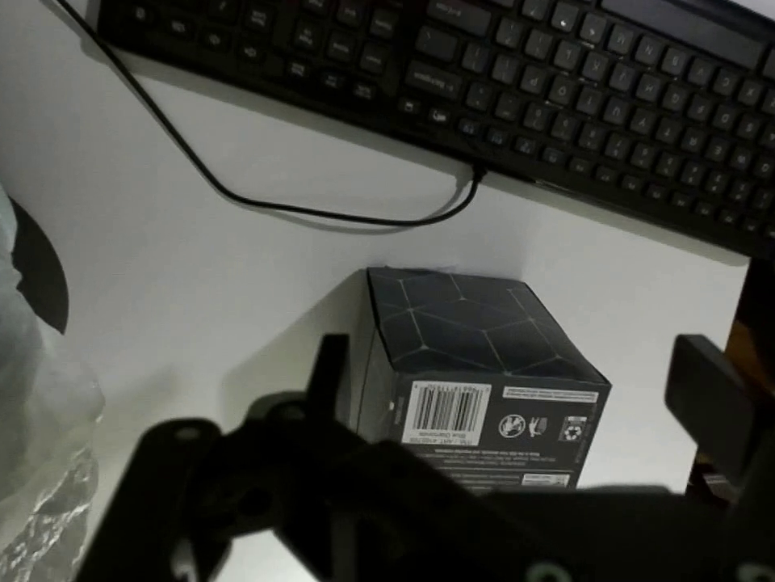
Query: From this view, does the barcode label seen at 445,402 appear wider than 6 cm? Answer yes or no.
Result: No
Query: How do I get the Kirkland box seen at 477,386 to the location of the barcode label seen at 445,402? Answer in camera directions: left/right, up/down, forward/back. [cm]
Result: Left by 1.6 cm, down by 0.8 cm and back by 0.0 cm
